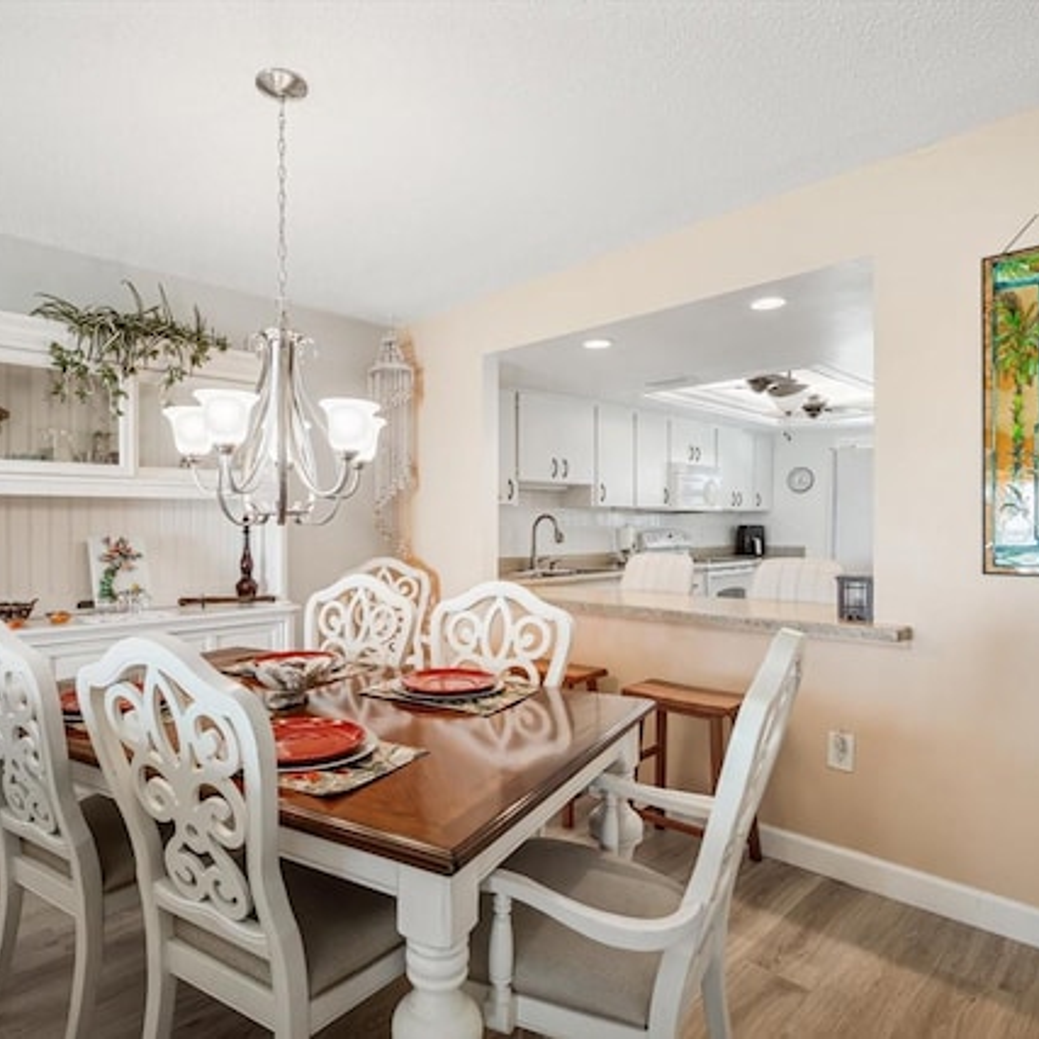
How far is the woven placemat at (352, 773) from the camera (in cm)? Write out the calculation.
Edges: (286, 792), (419, 749)
Real size ≈ 26.6 cm
Apparent size = sqrt((419 - 286)^2 + (792 - 749)^2) = 140 px
Focal length ≈ 720 px
Distance from the camera = focal length * real size / apparent size = 720 * 26.6 / 140 = 136.8 cm
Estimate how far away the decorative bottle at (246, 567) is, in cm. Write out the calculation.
Edges: (246, 524), (246, 601)
Real size ≈ 36.4 cm
Apparent size = 601 - 524 = 77 px
Distance from the camera = focal length * real size / apparent size = 720 * 36.4 / 77 = 340.4 cm
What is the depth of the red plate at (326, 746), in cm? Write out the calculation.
Edges: (274, 744), (367, 732)
Real size ≈ 19.8 cm
Apparent size = sqrt((367 - 274)^2 + (744 - 732)^2) = 94 px
Distance from the camera = focal length * real size / apparent size = 720 * 19.8 / 94 = 151.7 cm
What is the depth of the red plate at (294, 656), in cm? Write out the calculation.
Edges: (255, 656), (337, 655)
Real size ≈ 25.4 cm
Apparent size = sqrt((337 - 255)^2 + (656 - 655)^2) = 82 px
Distance from the camera = focal length * real size / apparent size = 720 * 25.4 / 82 = 223.0 cm
